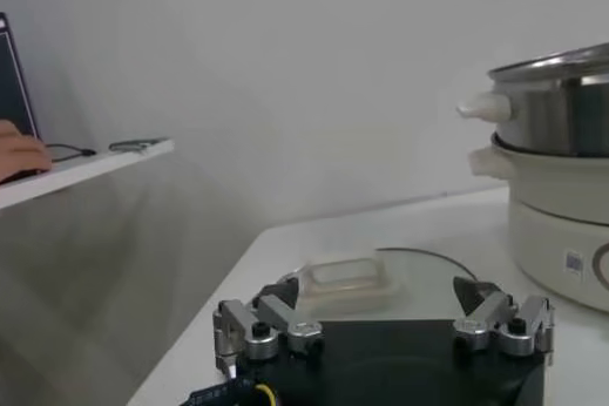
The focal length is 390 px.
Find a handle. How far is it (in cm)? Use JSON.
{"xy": [489, 107], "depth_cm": 37.0}
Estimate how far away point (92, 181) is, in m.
0.77
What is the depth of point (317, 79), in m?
0.69
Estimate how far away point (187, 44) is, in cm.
68.3
